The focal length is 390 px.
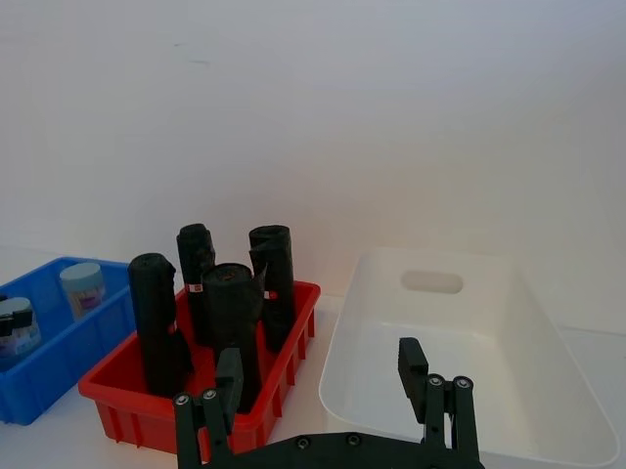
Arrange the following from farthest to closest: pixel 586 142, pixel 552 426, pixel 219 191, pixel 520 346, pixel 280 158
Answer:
pixel 219 191
pixel 280 158
pixel 586 142
pixel 520 346
pixel 552 426

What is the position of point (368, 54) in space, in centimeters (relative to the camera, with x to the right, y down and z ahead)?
(7.0, -22.5, 47.5)

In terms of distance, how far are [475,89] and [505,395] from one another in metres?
0.350

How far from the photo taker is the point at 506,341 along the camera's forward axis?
0.459 m

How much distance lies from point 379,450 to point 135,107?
2.041 ft

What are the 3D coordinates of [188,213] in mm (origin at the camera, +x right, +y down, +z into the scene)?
(-206, -36, 643)

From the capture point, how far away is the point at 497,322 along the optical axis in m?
0.485

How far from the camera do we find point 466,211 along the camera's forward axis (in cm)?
51.5

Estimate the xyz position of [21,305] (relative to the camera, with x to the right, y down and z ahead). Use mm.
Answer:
(-338, 82, 443)

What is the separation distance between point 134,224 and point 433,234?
1.666ft

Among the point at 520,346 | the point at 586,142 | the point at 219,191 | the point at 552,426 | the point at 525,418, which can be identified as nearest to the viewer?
the point at 552,426

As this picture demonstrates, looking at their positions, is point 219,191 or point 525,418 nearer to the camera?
point 525,418

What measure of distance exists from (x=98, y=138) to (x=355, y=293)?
0.497m

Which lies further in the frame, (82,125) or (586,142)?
(82,125)

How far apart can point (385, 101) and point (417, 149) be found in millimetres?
74

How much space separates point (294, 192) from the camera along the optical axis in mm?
575

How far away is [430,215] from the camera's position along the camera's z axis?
53.0cm

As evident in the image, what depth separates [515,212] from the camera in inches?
19.56

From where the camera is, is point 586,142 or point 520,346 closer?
point 520,346

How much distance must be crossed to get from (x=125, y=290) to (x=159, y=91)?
29.7cm

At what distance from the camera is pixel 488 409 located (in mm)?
397

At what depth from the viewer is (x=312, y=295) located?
491 millimetres

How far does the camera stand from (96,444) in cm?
37.2
